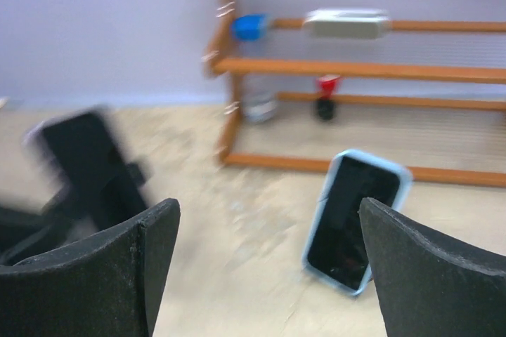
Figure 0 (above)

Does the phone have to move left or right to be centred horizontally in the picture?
left
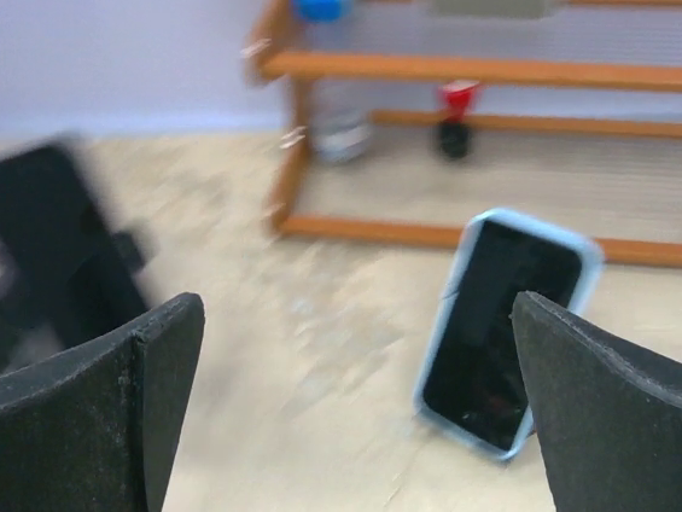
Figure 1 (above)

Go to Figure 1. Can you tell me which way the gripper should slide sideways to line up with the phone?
right
